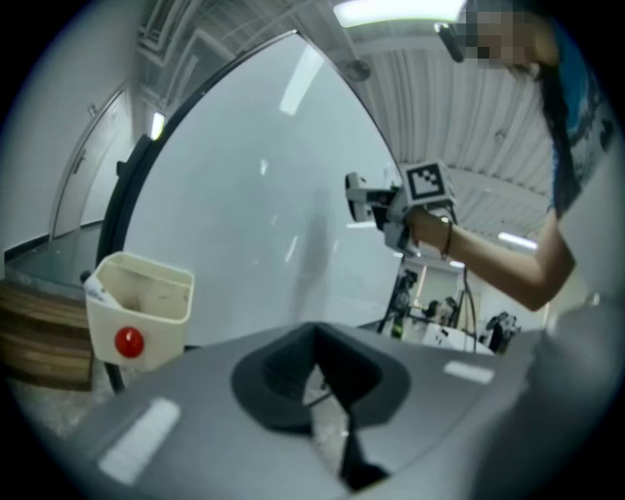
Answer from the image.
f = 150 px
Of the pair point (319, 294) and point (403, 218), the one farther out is point (319, 294).
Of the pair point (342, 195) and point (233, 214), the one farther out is point (342, 195).
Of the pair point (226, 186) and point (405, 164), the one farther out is point (405, 164).
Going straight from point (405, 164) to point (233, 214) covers 257 cm.
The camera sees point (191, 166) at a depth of 17 cm.
